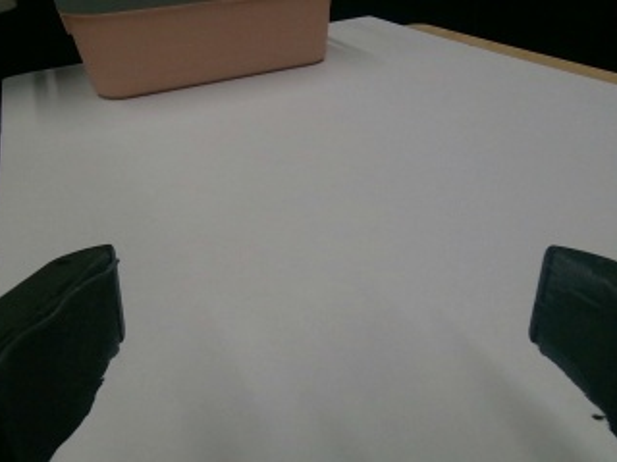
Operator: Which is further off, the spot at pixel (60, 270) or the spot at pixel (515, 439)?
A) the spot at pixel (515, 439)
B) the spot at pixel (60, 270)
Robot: A) the spot at pixel (515, 439)
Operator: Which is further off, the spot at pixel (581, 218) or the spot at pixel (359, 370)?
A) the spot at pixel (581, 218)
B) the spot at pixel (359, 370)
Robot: A) the spot at pixel (581, 218)
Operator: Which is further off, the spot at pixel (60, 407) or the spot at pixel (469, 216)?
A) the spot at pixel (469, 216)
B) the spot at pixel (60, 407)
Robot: A) the spot at pixel (469, 216)
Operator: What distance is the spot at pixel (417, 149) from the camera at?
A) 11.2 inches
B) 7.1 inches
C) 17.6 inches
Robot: A) 11.2 inches
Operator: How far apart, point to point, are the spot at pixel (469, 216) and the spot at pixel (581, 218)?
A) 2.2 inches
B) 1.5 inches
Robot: A) 2.2 inches
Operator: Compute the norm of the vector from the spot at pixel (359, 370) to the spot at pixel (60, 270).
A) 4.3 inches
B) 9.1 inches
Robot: A) 4.3 inches
